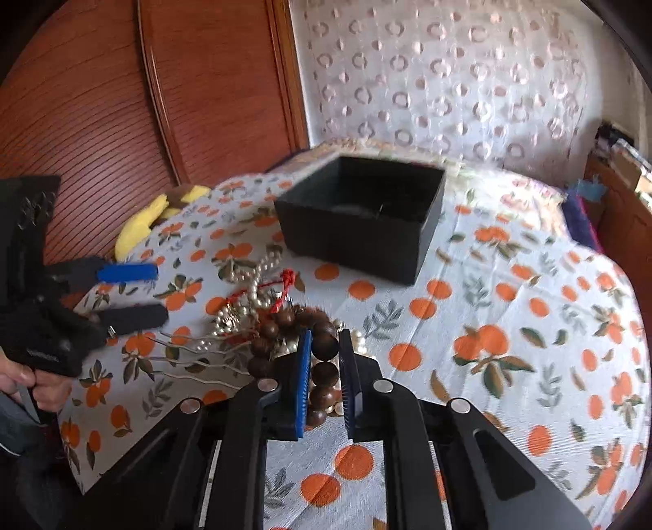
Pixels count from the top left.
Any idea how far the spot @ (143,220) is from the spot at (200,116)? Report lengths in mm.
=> The real-world distance between the spot @ (143,220) and the spot at (200,116) is approximately 563 mm.
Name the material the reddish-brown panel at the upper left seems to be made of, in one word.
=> Wood
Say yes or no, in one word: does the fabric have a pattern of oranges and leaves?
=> Yes
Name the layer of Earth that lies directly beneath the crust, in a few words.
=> The mantle
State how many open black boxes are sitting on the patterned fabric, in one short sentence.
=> There is one open black box on the fabric.
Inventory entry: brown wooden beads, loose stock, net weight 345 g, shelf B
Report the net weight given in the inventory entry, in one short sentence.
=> The net weight is 345 g.
